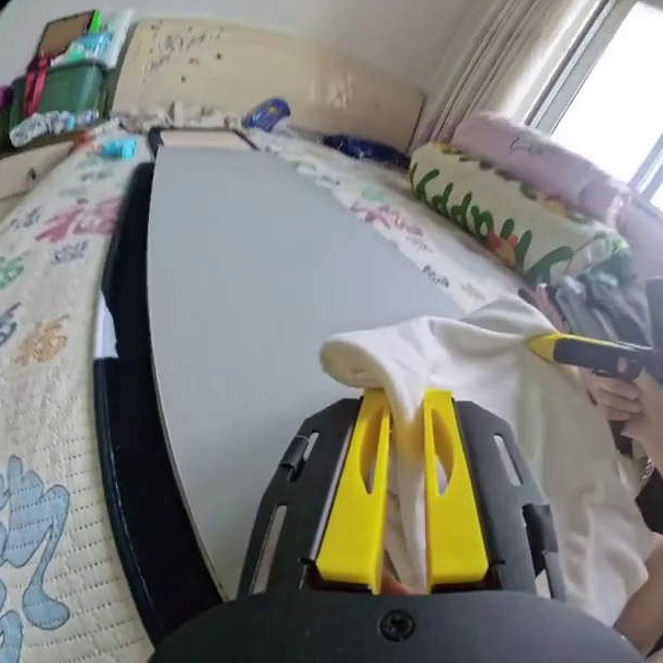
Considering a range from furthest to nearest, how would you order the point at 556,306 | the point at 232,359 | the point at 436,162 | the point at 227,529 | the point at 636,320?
1. the point at 436,162
2. the point at 556,306
3. the point at 636,320
4. the point at 232,359
5. the point at 227,529

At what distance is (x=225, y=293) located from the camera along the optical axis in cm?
69.4

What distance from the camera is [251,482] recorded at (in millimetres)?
389

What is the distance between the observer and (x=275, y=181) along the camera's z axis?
1.566 m

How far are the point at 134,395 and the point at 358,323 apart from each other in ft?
1.582

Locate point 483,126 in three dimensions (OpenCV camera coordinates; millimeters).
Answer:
(1214, -1903, 2223)

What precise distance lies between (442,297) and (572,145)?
3.366 metres

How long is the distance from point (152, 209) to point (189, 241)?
1.091 feet

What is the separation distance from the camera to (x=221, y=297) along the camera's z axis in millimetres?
678

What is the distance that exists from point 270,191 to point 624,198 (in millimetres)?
2231

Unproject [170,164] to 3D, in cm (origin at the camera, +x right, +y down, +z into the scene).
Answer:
(-90.6, -91.0, 147.8)

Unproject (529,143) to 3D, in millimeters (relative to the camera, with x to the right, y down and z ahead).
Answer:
(1400, -1546, 1826)

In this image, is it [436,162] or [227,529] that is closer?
[227,529]

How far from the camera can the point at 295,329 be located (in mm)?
648

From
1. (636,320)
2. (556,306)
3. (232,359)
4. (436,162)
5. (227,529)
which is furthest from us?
(436,162)

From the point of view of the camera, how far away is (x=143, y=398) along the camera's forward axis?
45.7 cm

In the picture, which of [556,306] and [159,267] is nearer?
[159,267]

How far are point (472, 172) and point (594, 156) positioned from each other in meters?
1.889

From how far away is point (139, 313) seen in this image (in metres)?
0.594

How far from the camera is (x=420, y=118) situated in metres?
3.901

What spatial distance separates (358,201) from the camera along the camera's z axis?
5.676 ft

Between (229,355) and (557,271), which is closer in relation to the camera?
(229,355)

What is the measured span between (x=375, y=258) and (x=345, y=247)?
4.34 inches
